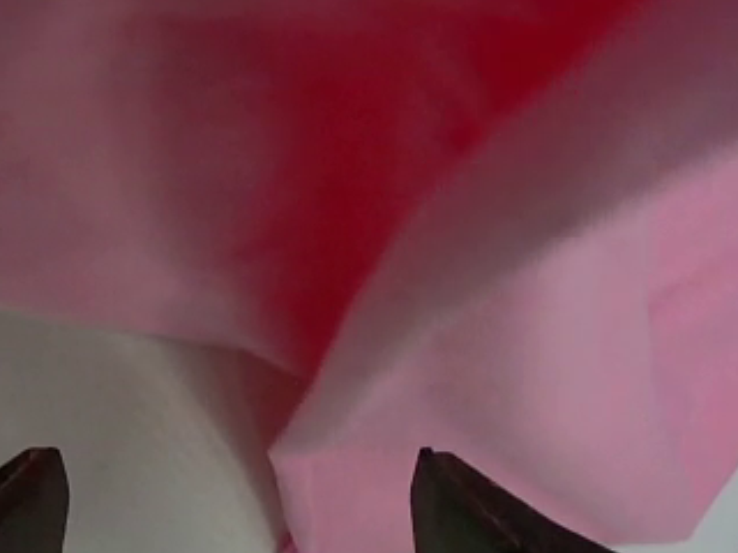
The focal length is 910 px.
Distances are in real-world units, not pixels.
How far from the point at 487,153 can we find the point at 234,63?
0.070 metres

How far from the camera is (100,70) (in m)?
0.200

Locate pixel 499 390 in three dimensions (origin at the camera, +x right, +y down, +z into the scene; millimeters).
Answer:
(36, 33, 263)

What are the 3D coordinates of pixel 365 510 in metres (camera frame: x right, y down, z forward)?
(-0.001, 0.069, 0.267)

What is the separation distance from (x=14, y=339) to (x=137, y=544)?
0.219 ft

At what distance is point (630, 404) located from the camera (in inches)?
12.06

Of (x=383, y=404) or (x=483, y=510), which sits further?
(x=383, y=404)

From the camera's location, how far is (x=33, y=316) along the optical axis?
0.664 ft

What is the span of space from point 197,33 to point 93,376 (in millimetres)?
85

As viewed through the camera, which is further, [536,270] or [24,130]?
[536,270]

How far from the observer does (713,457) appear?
0.367 meters

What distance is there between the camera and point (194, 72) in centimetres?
21.4

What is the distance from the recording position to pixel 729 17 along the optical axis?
0.241 metres

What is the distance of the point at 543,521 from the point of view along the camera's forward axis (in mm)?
107

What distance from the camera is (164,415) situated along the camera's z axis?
228 mm

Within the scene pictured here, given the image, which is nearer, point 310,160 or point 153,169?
point 153,169

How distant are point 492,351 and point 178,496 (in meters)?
0.093
